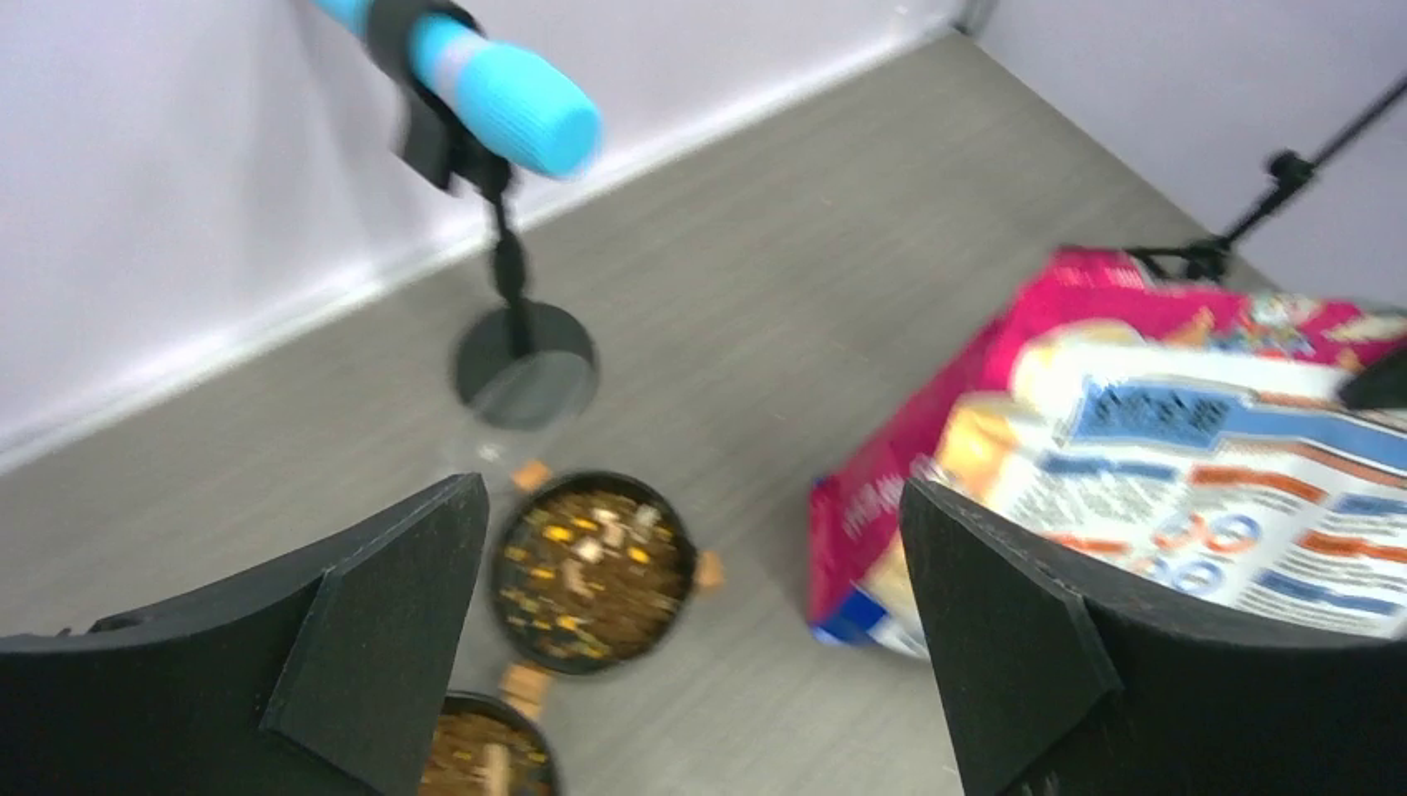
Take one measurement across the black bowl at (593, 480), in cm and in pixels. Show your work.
Real size ≈ 13.0 cm
Edge pixels: (500, 626), (681, 518)
Apparent size = √((681 − 500)² + (626 − 518)²) = 211 px
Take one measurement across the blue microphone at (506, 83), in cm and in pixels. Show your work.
Real size ≈ 4.2 cm
Edge pixels: (469, 130), (531, 52)
Apparent size = √((531 − 469)² + (130 − 52)²) = 100 px
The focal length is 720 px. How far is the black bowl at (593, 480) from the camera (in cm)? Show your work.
Distance = focal length × real size / apparent size = 720 × 13.0 / 211 = 44.4 cm
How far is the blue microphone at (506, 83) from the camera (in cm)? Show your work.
Distance = focal length × real size / apparent size = 720 × 4.2 / 100 = 30.2 cm
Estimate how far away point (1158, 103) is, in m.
0.764
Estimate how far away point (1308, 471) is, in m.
0.323
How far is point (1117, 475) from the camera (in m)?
0.324
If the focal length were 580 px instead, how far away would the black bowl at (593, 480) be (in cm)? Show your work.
Distance = focal length × real size / apparent size = 580 × 13.0 / 211 = 35.7 cm
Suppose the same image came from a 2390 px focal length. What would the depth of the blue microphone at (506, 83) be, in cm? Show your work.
Distance = focal length × real size / apparent size = 2390 × 4.2 / 100 = 100.4 cm
